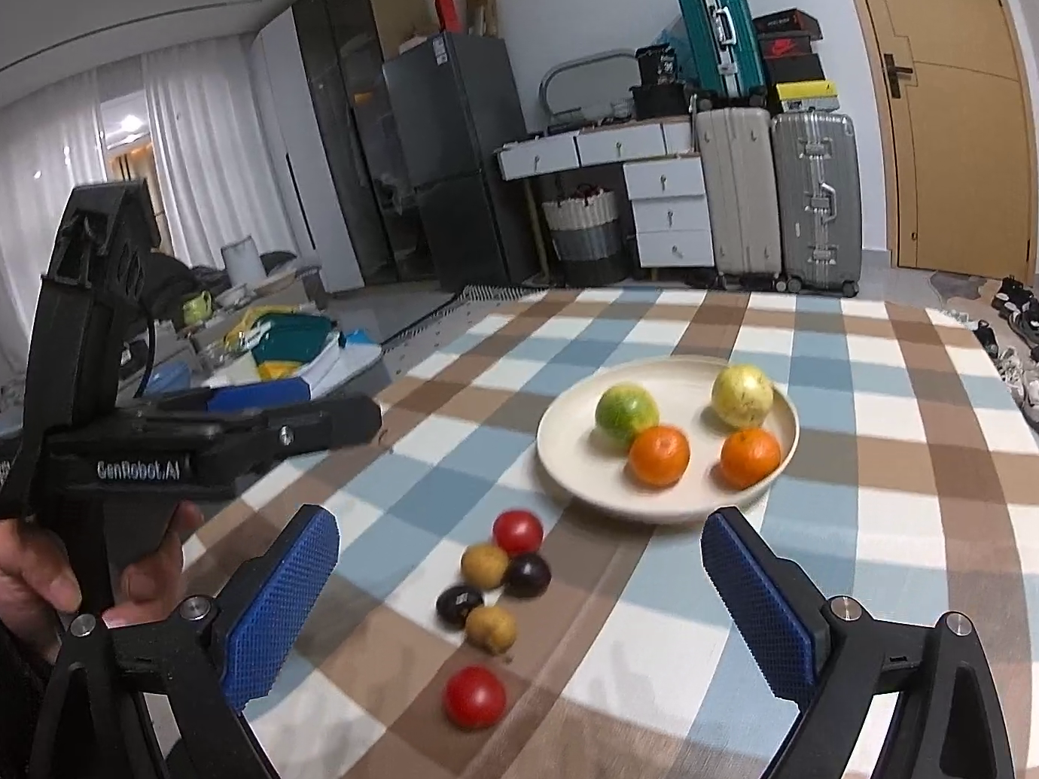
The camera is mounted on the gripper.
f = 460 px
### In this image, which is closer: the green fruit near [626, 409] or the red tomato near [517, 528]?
The red tomato, I think.

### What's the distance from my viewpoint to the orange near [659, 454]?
Its depth is about 289mm.

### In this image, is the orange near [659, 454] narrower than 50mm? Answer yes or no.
yes

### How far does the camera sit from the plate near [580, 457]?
Depth: 352mm.

